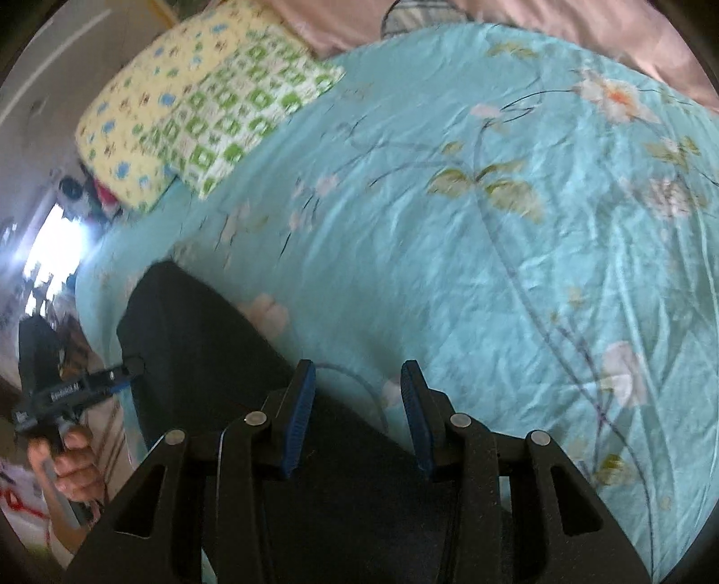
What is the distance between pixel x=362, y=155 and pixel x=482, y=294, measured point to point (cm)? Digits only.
17.5
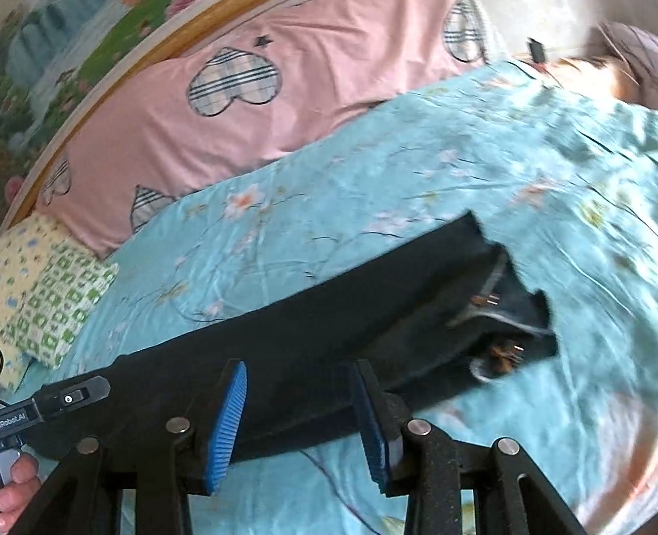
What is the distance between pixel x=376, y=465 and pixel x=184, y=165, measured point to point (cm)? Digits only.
73.6
